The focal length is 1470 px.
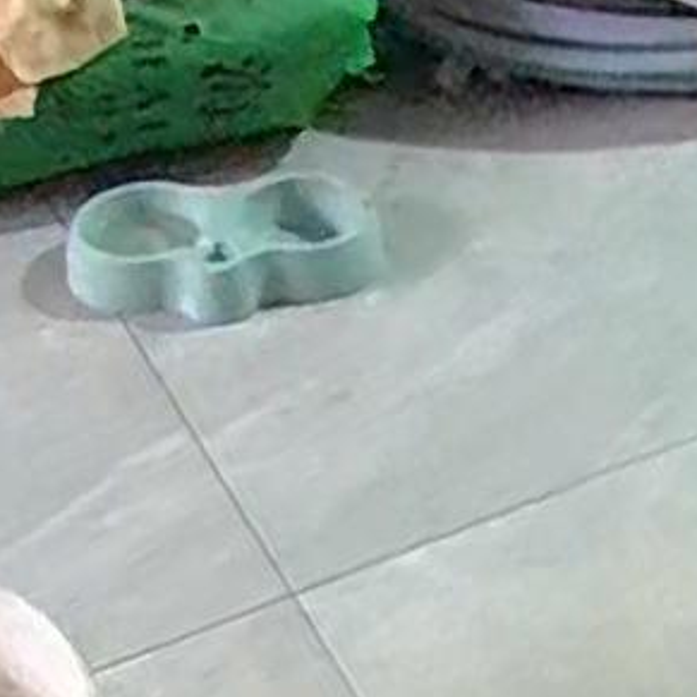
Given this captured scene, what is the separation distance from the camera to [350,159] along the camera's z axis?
1.591 metres

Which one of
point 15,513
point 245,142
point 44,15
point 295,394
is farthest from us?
point 245,142

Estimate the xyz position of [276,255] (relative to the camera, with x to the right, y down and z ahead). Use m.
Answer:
(-0.069, -0.089, 1.403)

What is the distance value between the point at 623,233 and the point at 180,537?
24.51 inches

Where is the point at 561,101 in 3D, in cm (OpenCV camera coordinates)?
(26.0, -30.0, 177.8)

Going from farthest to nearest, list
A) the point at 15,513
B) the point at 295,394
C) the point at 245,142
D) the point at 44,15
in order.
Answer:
the point at 245,142
the point at 44,15
the point at 295,394
the point at 15,513

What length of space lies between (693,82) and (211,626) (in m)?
0.999

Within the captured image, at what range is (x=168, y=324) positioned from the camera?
1.362m

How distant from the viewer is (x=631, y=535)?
1164 millimetres

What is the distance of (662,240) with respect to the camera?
1.526 metres

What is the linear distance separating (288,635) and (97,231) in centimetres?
50.2

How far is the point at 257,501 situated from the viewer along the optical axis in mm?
1193

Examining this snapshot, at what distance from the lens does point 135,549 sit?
114.7 cm

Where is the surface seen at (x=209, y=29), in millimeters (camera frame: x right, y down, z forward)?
(-145, -332, 1516)

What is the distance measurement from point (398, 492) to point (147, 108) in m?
0.538

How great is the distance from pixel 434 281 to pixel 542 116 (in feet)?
1.429

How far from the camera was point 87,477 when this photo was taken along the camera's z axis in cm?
120.0

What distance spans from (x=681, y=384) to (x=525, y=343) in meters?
0.143

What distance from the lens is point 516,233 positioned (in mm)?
1528

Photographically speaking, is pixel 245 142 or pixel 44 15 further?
pixel 245 142

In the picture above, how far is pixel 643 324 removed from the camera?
4.579 feet

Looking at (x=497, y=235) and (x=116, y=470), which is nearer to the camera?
(x=116, y=470)

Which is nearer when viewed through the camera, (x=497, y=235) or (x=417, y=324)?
(x=417, y=324)
